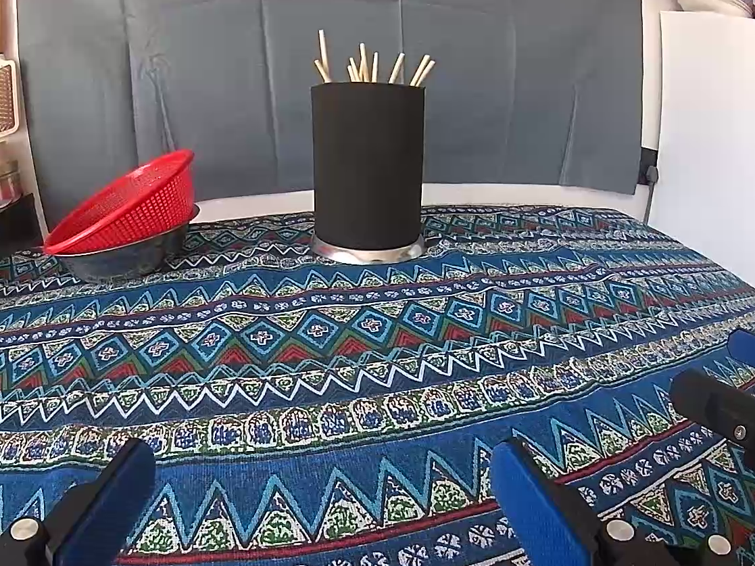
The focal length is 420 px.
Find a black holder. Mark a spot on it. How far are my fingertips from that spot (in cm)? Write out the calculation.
Where the fingertips would meet: pixel (318, 433), depth: about 13.1 cm
Black holder: pixel (368, 169), depth: about 34.0 cm
Ahead = object depth - fingertip depth = 34.0 - 13.1 = 20.9 cm
Right of the fingertips: about 4.2 cm
Down from the fingertips: about -16.8 cm
Total distance = sqrt(ahead^2 + right^2 + down^2) = sqrt(20.9^2 + 4.2^2 + (-16.8)^2) = 27.1 cm
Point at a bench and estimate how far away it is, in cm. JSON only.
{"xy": [660, 264], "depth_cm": 38.7}
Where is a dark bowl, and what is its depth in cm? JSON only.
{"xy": [126, 253], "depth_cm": 33.7}
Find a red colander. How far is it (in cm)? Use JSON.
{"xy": [130, 207], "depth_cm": 30.5}
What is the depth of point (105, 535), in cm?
7.4
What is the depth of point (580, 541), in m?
0.061
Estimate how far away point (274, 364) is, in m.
0.249
